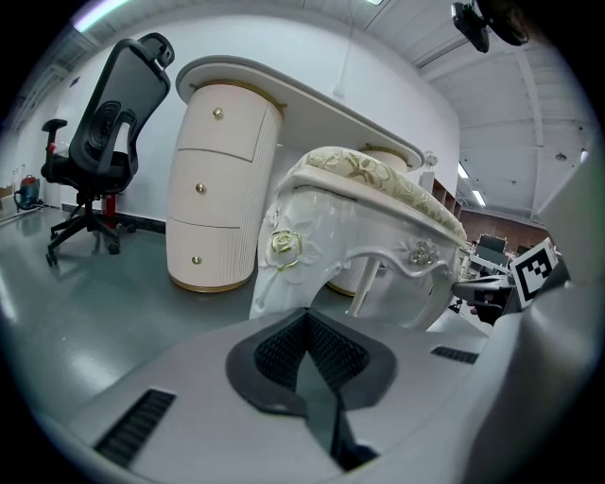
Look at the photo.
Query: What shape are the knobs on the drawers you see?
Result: Small and round.
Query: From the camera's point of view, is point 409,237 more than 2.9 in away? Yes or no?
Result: Yes.
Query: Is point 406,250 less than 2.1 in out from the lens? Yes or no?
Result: No.
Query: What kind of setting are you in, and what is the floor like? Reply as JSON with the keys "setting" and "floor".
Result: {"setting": "indoor room with white walls", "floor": "smooth, shiny grey-green"}
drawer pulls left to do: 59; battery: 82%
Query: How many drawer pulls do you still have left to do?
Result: I have 59 drawer pulls left to do.
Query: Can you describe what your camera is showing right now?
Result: A gripper is in front of a glossy white stool with carved flowers and a patterned cushion, with a vanity table with drawers and a black office chair behind it in a white-walled room.
